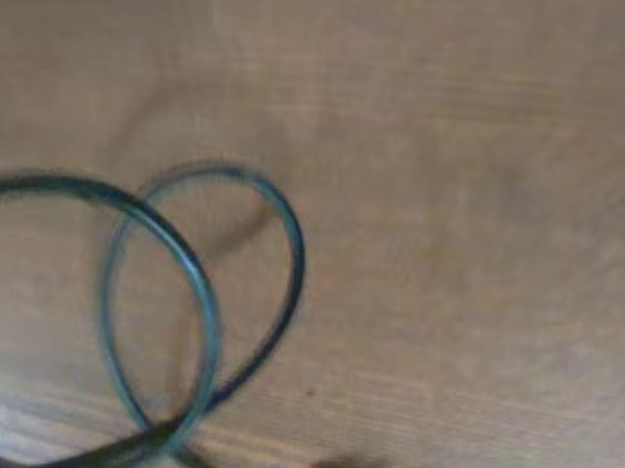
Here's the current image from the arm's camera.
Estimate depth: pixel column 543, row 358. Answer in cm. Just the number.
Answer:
29.5
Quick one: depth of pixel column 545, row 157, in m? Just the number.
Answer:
0.303
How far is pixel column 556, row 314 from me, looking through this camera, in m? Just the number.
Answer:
0.296
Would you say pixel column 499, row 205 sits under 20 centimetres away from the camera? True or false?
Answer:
false
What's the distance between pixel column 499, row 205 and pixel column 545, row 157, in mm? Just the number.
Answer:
27
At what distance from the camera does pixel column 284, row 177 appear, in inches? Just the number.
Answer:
12.7
